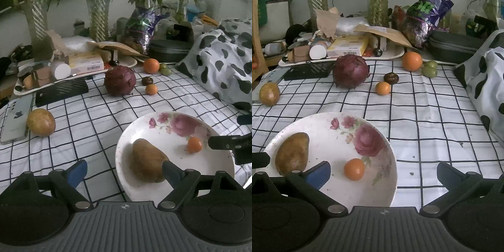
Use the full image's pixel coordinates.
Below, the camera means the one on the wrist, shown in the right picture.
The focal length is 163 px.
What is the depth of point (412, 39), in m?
0.435
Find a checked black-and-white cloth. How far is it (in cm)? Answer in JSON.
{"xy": [429, 124], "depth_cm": 27.3}
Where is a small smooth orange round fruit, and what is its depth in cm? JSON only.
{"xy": [354, 169], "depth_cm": 19.2}
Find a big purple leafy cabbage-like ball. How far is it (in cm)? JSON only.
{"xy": [351, 71], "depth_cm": 30.6}
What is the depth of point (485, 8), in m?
0.436
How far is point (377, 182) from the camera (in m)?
0.197
